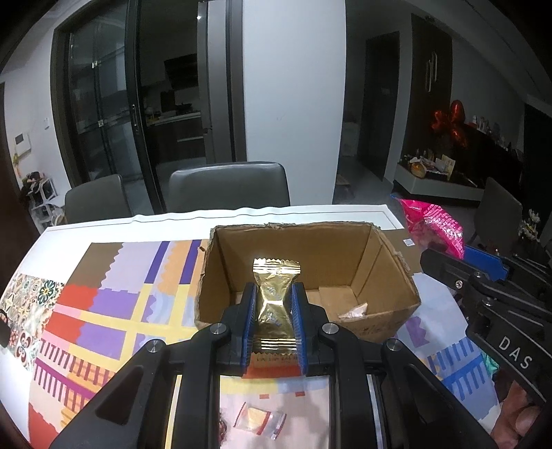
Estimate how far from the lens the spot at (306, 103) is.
1.03 m
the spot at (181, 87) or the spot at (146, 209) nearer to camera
the spot at (146, 209)
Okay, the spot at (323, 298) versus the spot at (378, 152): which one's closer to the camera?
the spot at (323, 298)
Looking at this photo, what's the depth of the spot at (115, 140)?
1.16 m
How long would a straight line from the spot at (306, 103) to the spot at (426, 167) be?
1.55 m
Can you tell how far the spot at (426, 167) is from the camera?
1.69 m
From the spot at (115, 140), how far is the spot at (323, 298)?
1.73 m
